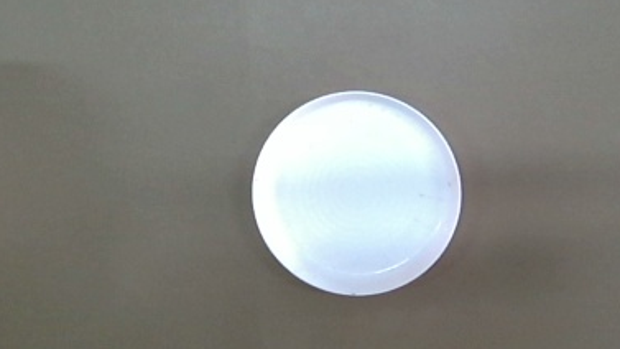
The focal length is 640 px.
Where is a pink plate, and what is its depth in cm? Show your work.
Position in the image: (356, 193)
Edges: (252, 193), (461, 193)
Size in the image = 461 - 252 = 209 px
True size ~ 18.6 cm
Distance = focal length * true size / size in the image = 640 * 18.6 / 209 = 57.0 cm
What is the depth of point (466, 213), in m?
0.586
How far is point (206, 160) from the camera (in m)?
0.579
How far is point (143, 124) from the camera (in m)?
0.573
